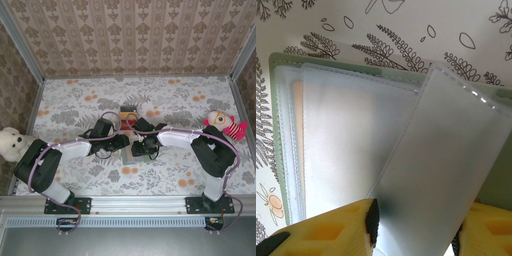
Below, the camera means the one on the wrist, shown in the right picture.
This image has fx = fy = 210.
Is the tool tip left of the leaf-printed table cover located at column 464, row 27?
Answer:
Yes.
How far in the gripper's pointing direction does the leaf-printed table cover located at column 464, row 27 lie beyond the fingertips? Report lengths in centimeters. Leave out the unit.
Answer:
0.9
